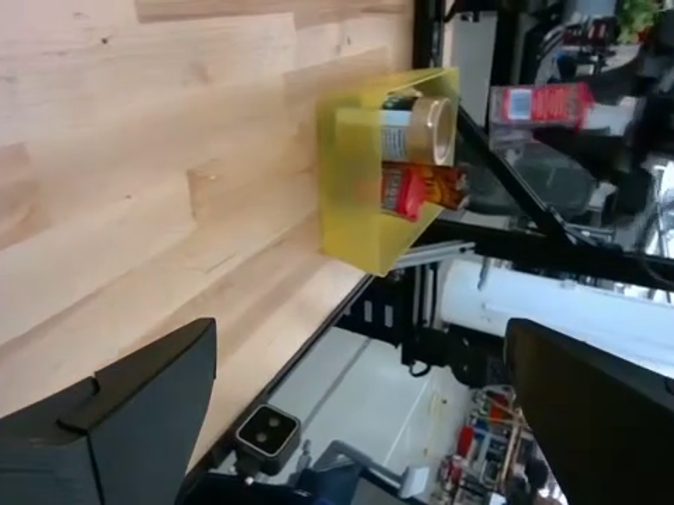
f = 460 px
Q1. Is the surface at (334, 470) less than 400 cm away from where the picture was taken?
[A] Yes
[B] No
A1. [A] Yes

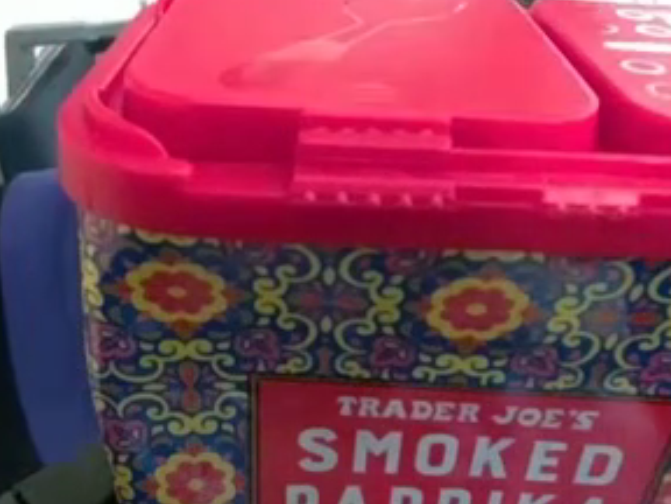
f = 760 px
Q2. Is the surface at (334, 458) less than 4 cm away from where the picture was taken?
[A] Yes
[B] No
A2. [B] No

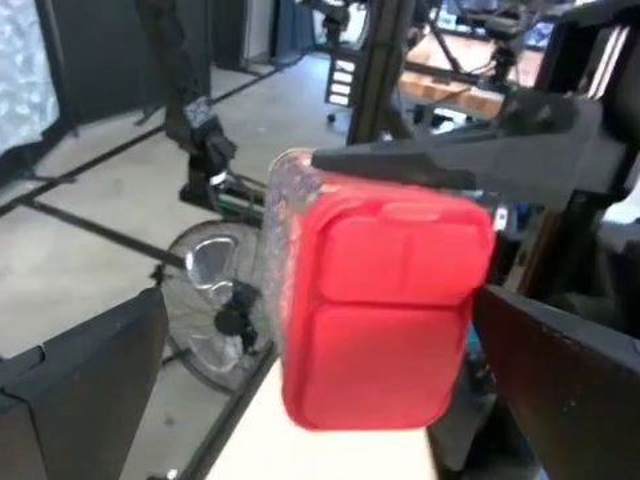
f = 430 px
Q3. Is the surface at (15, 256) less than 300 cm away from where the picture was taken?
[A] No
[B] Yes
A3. [B] Yes

